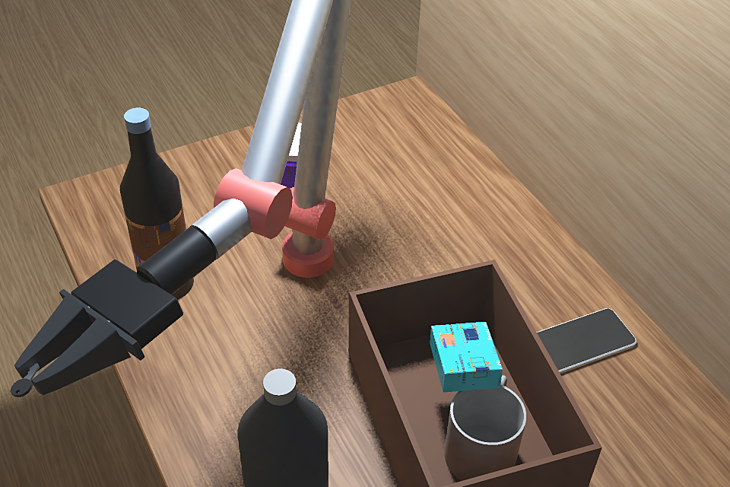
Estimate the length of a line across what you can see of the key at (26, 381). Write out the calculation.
Real size ≈ 2.7 cm
Endpoints: (13, 395), (35, 373)
Size in pixels = √((35 - 13)² + (395 - 373)²) = 31 px
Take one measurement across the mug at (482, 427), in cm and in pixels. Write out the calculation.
Real size ≈ 9.7 cm
Endpoints: (447, 438), (526, 415)
Size in pixels = √((526 - 447)² + (438 - 415)²) = 82 px
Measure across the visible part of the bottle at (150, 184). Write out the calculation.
Real size ≈ 7.4 cm
Endpoints: (120, 191), (178, 179)
Size in pixels = √((178 - 120)² + (191 - 179)²) = 59 px
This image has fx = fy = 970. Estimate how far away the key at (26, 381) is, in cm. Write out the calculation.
Distance from the camera = focal length × real size / size in pixels = 970 × 2.7 / 31 = 84.5 cm
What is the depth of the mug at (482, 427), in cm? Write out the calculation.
Distance from the camera = focal length × real size / size in pixels = 970 × 9.7 / 82 = 114.7 cm
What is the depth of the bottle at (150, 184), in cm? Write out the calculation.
Distance from the camera = focal length × real size / size in pixels = 970 × 7.4 / 59 = 121.7 cm
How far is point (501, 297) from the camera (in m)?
1.259
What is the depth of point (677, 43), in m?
1.137
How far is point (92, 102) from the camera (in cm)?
268.6
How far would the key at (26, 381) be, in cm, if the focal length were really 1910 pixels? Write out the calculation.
Distance from the camera = focal length × real size / size in pixels = 1910 × 2.7 / 31 = 166.4 cm
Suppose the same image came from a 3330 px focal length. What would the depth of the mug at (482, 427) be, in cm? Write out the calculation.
Distance from the camera = focal length × real size / size in pixels = 3330 × 9.7 / 82 = 393.9 cm
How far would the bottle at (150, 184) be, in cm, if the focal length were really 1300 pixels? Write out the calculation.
Distance from the camera = focal length × real size / size in pixels = 1300 × 7.4 / 59 = 163.1 cm
